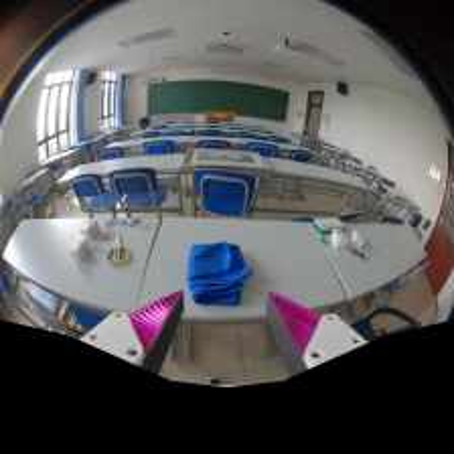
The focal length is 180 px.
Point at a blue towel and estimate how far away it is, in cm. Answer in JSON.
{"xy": [215, 272], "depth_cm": 45.0}
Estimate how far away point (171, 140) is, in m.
1.877
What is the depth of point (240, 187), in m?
1.076
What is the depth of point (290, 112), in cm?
588.1
